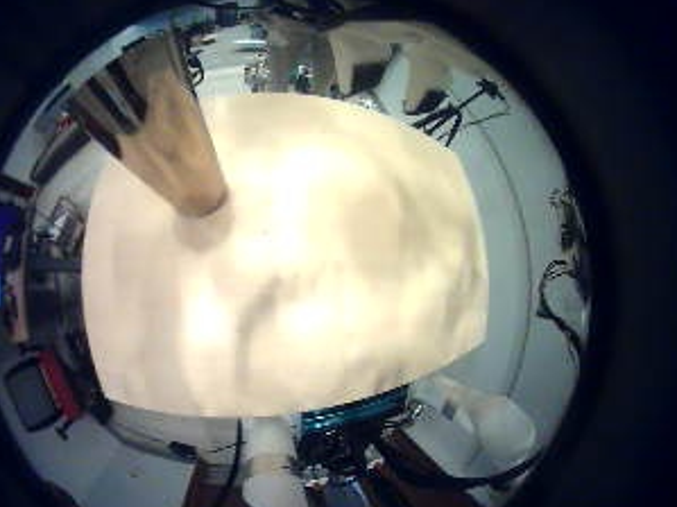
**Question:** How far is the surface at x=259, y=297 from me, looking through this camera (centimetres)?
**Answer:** 25.6 cm

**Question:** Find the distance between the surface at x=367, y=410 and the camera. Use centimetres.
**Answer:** 37.4 cm

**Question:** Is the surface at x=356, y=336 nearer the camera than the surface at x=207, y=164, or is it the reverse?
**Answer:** the surface at x=207, y=164

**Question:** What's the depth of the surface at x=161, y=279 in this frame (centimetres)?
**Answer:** 18.4 cm

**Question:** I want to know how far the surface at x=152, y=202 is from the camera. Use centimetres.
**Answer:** 19.7 cm

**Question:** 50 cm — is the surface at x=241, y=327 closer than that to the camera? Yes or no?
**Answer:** yes

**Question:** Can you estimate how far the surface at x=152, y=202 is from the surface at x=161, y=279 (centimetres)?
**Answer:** 16.1 cm

